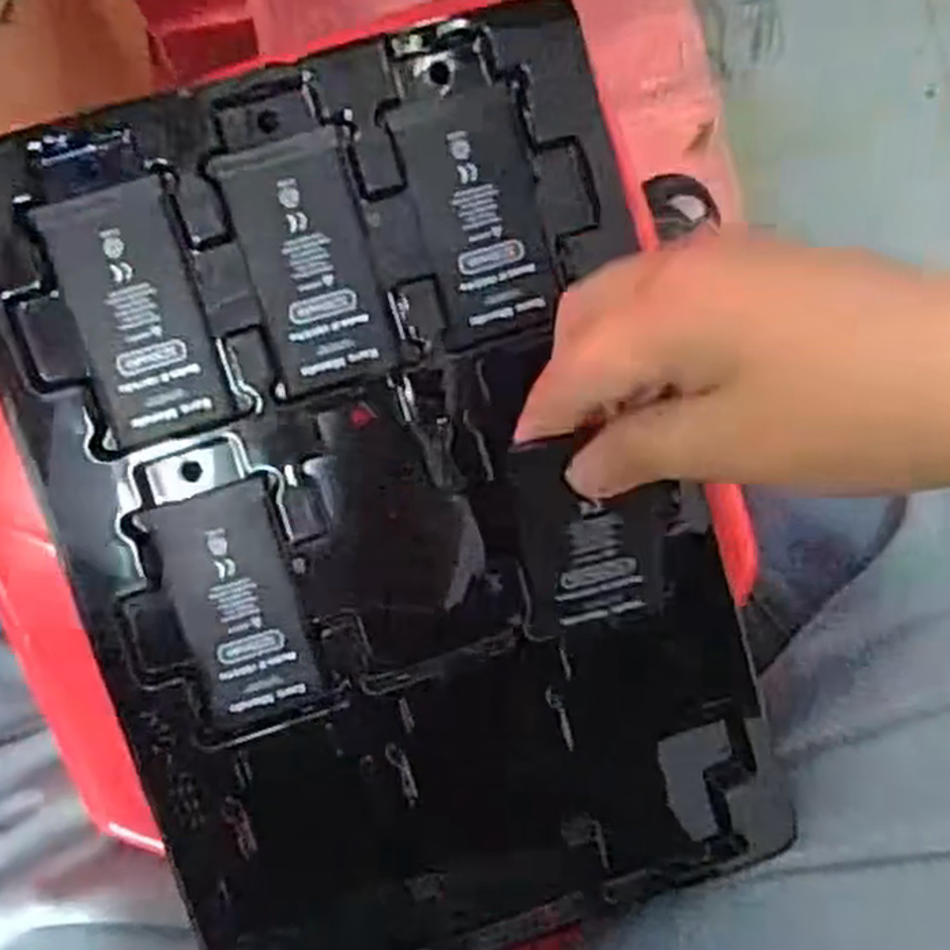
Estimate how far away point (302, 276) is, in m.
0.353
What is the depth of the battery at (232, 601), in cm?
36.3
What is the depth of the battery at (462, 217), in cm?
35.9
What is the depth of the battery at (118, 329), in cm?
34.8
